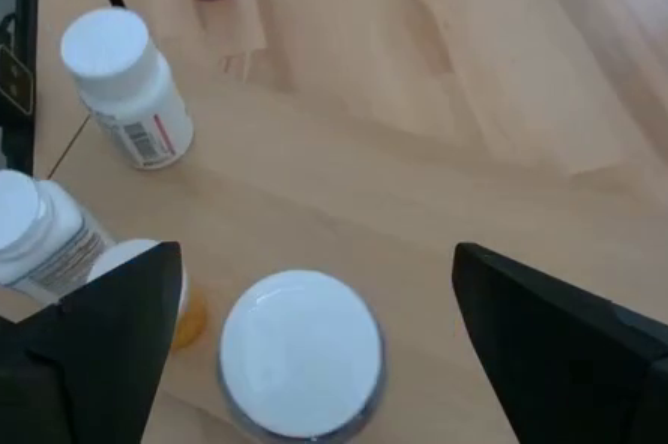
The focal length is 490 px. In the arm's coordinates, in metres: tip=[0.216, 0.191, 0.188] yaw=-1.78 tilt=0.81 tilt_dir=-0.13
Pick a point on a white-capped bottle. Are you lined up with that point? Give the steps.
White-capped bottle: pixel (299, 351)
Spot straight below the gripper: (323, 288)
Error right in the picture ≈ -0.007 m
Error up in the picture ≈ -0.017 m
Picture right, in the arm's axes = (cos(yaw), sin(yaw)) = (cos(-1.78), sin(-1.78)) = (-0.208, -0.978)
Picture up, in the arm's axes = (-sin(yaw), cos(yaw)) = (0.978, -0.208)
Move = error right · picture right + error up · picture up = -0.007 · (-0.208, -0.978) + (-0.017) · (0.978, -0.208) = (-0.015, 0.010) m
Goal = tip + move = (0.216, 0.191) + (-0.015, 0.010) = (0.201, 0.201) m
Length of the move = √((-0.015)² + 0.010²) = 0.018 m
Lined up (within 0.02 m)? 0.018 < 0.02, so yes
